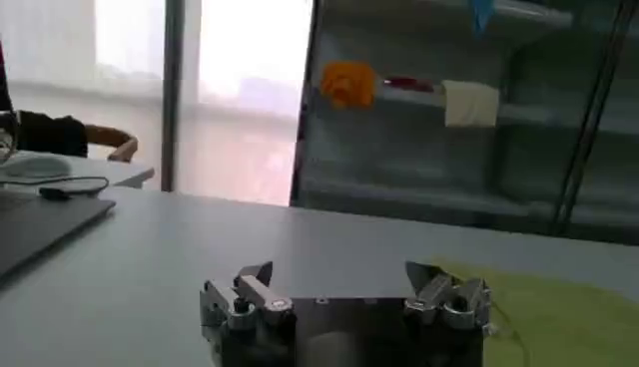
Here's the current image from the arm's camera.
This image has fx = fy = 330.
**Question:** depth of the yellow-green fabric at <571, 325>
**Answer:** 37 cm, roughly.

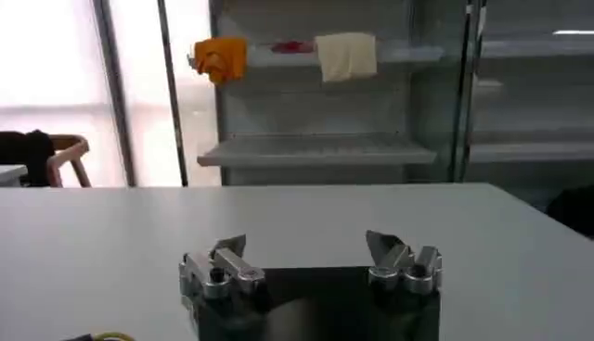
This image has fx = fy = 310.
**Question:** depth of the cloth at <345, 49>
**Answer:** 104 cm, roughly.

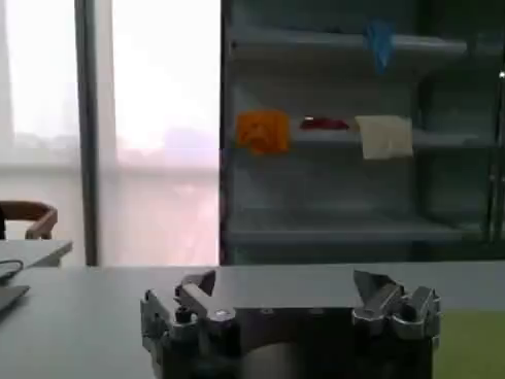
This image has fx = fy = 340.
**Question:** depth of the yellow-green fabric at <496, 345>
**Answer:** 39 cm, roughly.

